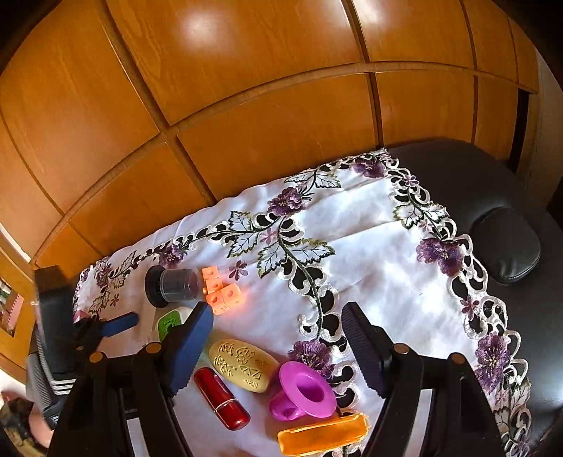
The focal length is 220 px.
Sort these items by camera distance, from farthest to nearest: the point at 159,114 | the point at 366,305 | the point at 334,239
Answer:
the point at 159,114 → the point at 334,239 → the point at 366,305

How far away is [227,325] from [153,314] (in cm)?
12.9

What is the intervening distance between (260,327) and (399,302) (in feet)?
0.48

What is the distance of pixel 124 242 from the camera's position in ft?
1.54

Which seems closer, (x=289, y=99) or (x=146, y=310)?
(x=146, y=310)

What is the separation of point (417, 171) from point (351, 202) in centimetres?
14.2

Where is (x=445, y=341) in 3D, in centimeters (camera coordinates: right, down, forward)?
(15.7, 8.9, 14.2)

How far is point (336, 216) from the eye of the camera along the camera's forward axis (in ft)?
0.92

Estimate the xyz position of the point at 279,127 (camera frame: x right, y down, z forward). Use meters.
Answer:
(0.005, -0.218, 0.356)

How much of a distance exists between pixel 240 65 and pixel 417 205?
13.76 inches

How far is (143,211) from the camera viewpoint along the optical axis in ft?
1.39

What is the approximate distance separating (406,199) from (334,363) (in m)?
0.23

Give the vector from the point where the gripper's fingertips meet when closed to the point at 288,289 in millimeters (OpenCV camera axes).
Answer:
(12, 12, 108)

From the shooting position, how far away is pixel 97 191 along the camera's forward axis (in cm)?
35.3

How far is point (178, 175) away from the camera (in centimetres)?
38.7

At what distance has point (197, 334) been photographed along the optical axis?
91 millimetres

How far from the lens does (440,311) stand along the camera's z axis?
161 millimetres

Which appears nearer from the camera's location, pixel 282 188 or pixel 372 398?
pixel 372 398

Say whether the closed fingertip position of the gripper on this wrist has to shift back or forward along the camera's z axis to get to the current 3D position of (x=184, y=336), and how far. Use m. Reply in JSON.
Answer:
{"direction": "back", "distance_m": 0.048}

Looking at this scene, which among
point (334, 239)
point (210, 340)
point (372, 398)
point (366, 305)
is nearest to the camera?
point (372, 398)

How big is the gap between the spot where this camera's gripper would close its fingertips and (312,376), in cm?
8.7

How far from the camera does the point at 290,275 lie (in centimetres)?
24.9

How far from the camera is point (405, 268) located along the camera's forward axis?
0.669ft

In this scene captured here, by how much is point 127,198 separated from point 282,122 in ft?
1.19

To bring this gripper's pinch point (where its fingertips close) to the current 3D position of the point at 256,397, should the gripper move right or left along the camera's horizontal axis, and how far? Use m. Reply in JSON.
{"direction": "left", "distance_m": 0.021}

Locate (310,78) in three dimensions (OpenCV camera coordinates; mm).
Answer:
(59, -294, 293)

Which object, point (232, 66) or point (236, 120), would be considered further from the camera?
point (236, 120)
